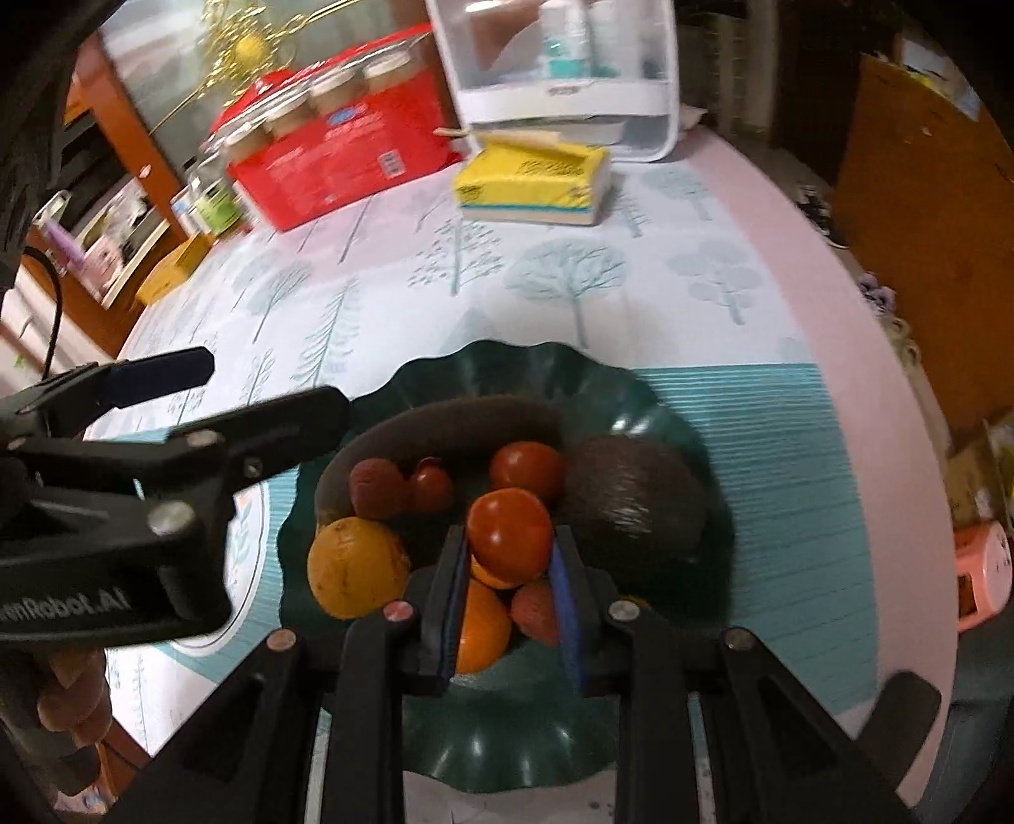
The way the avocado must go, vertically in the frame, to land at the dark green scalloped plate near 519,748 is down.
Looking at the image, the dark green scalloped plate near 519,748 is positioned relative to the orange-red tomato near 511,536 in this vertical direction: down.
